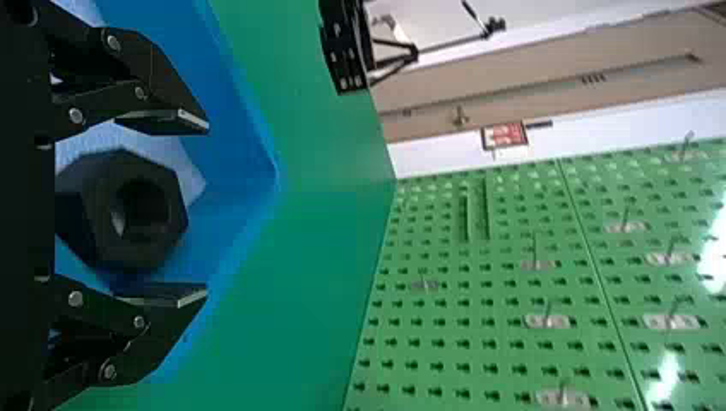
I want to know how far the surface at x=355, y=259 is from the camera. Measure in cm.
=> 83.4
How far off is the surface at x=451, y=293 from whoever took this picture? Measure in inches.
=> 32.7
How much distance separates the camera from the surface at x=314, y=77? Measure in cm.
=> 74.1
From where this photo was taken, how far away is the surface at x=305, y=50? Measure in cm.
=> 71.9
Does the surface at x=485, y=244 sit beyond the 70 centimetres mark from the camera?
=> Yes
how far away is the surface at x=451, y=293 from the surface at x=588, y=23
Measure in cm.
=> 211.8
